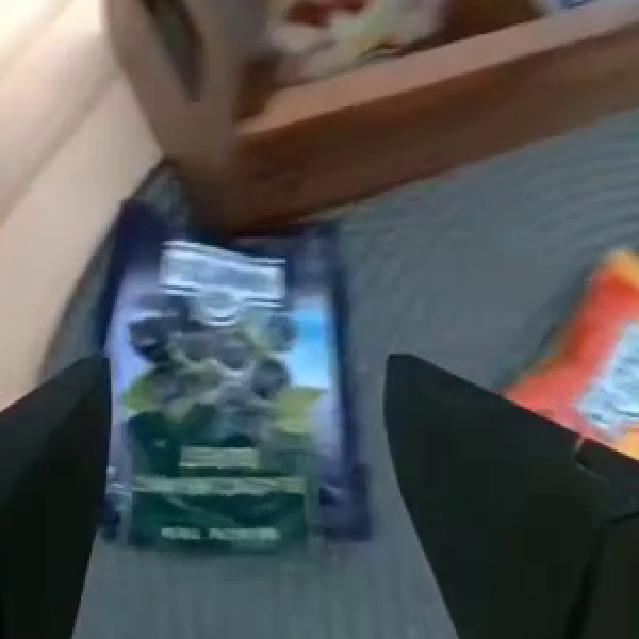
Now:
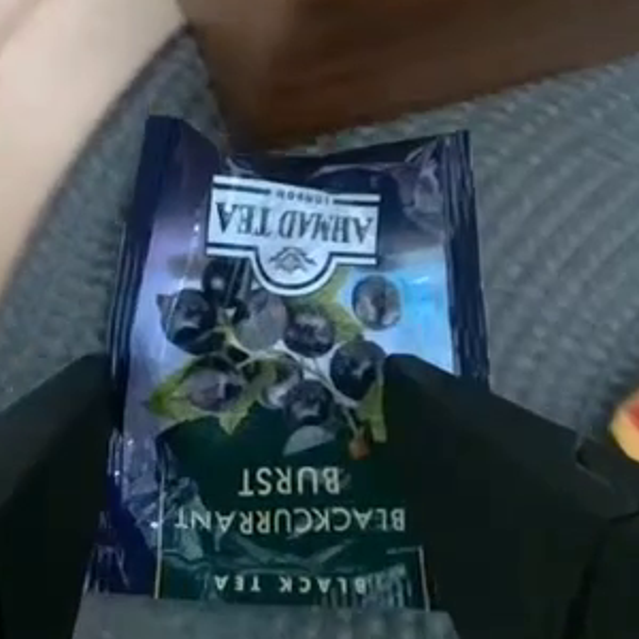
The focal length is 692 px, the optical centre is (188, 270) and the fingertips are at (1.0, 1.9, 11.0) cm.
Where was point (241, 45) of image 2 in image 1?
[204, 168]
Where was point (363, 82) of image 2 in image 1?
[288, 191]
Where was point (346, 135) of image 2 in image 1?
[280, 225]
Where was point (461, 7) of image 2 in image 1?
[343, 140]
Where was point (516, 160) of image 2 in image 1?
[407, 235]
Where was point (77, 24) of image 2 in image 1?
[86, 164]
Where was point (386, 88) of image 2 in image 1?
[304, 193]
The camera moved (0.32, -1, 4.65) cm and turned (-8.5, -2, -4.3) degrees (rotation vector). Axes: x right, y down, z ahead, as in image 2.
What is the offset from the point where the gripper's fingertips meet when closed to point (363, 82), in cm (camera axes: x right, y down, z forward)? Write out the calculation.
Same point in image 1: (288, 191)
Lens distortion: small
Without the rotation = (288, 191) rotated by (8.5, 2, 4.3) degrees = (326, 93)
Parallax in x = 326 - 363 = -37 px
Pixels from centre = 326 - 188 = 138 px
Depth = (focal length * move right - pixels from centre * move ahead) / parallax = (692 * 0.32 - 138 * 4.65) / (-37) = (221.44 - 641.7) / (-37) = -420.26 / (-37) = 11.4 cm
Right of the camera = (x - centre x) * depth / focal length = (363 - 188) * 11.4 / 692 = 2.9 cm
Down from the camera = (y - centre y) * depth / focal length = (82 - 270) * 11.4 / 692 = -3.1 cm
From the fingertips = (right, down, depth) - fingertips = (2.9, -3.1, 11.4) - (1.0, 1.9, 11.0) = (1.9, -5.0, 0.4) cm
Between the fingers? no
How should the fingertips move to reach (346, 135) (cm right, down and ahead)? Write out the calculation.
Same point in image 1: (280, 225)
Lens distortion: small
Without the rotation = (280, 225) rotated by (8.5, 2, 4.3) degrees = (314, 128)
Parallax in x = 314 - 346 = -32 px
Pixels from centre = 314 - 188 = 126 px
Depth = (focal length * move right - pixels from centre * move ahead) / parallax = (692 * 0.32 - 126 * 4.65) / (-32) = (221.44 - 585.9) / (-32) = -364.46 / (-32) = 11.4 cm
Right of the camera = (x - centre x) * depth / focal length = (346 - 188) * 11.4 / 692 = 2.6 cm
Down from the camera = (y - centre y) * depth / focal length = (135 - 270) * 11.4 / 692 = -2.2 cm
From the fingertips = (right, down, depth) - fingertips = (2.6, -2.2, 11.4) - (1.0, 1.9, 11.0) = (1.6, -4.1, 0.4) cm
Between the fingers? no
